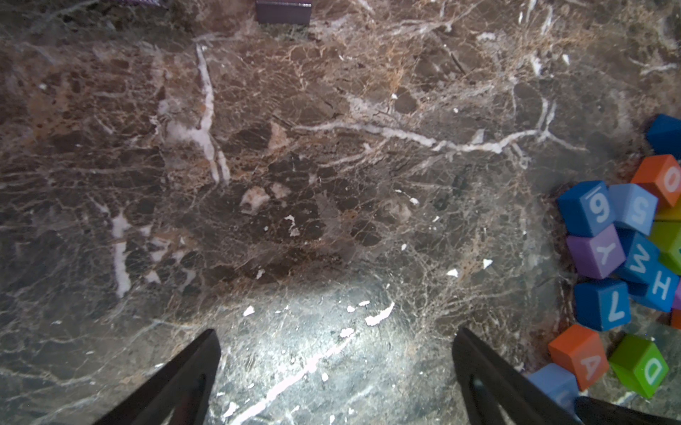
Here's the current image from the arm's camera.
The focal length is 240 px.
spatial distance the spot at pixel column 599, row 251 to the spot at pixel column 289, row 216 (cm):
22.0
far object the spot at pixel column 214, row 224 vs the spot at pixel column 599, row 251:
spot at pixel column 599, row 251
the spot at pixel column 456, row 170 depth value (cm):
16.3
